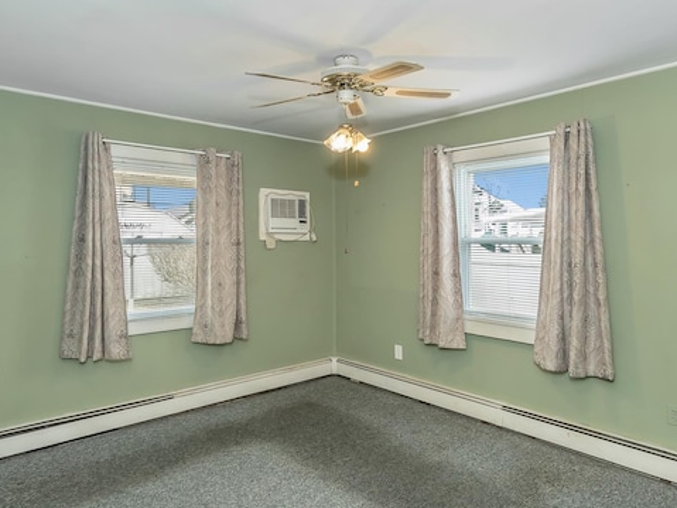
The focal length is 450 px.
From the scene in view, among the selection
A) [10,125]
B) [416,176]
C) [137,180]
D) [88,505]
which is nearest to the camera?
[88,505]

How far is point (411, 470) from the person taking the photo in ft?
9.31

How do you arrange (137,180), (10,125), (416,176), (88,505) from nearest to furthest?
1. (88,505)
2. (10,125)
3. (137,180)
4. (416,176)

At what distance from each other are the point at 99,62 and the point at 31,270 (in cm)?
151

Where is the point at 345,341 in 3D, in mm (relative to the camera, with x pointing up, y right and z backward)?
(-927, 63, -4783)

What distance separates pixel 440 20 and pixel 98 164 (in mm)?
2439

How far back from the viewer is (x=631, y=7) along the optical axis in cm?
214

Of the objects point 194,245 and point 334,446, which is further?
point 194,245

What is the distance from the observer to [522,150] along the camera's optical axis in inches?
135

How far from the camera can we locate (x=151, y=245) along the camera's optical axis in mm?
3548

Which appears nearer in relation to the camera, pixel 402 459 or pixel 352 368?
pixel 402 459

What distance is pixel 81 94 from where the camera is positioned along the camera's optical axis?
3.02 metres

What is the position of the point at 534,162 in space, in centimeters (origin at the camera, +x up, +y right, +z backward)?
(67, 143, -344)

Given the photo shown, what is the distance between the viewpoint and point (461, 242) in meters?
3.85

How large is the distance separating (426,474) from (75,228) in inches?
112

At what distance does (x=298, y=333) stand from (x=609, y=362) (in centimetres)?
262

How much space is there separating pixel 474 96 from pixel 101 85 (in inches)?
103

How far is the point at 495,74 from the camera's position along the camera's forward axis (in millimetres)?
2930

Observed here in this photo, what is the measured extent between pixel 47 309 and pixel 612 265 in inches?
151

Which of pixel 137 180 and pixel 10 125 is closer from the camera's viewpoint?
pixel 10 125

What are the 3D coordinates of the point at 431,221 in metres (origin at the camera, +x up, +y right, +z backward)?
(0.27, 0.76, -3.81)

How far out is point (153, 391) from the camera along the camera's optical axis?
140 inches

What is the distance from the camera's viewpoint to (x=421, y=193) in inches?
159
